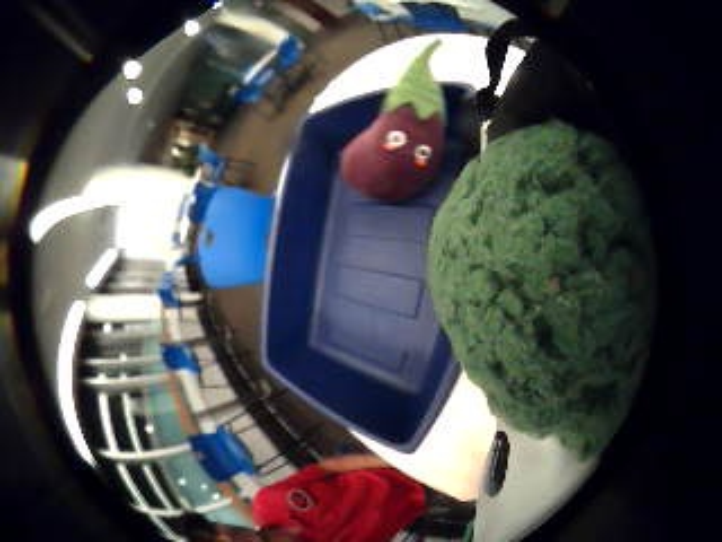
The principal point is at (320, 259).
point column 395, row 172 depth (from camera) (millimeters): 167
